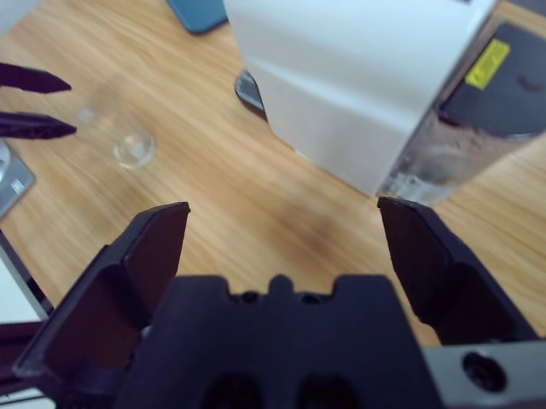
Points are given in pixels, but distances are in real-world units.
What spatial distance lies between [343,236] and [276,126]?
0.562ft

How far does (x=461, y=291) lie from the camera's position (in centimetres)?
7.4

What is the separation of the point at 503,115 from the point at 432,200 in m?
0.135

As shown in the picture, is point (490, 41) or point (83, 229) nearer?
point (490, 41)

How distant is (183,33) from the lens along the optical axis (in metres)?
0.466

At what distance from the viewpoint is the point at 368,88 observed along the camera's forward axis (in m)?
0.186

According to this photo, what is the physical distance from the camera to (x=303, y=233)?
0.327m

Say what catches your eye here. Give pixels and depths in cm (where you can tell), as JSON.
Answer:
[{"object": "water tank", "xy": [478, 119]}, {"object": "table", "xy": [281, 231], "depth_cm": 33.1}]

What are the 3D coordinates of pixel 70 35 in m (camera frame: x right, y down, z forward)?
(-0.445, -0.385, 0.517)

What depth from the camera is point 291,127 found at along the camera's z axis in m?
0.315

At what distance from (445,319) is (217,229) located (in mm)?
299

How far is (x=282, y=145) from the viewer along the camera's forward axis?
14.53 inches

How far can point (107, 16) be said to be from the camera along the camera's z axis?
515mm

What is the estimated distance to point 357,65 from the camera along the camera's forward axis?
17.8 centimetres

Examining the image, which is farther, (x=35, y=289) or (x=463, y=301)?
(x=35, y=289)

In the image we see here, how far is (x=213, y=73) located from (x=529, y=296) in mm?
533

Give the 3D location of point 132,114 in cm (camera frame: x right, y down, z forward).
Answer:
(-24.8, -17.1, 42.4)

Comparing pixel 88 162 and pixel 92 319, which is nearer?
pixel 92 319
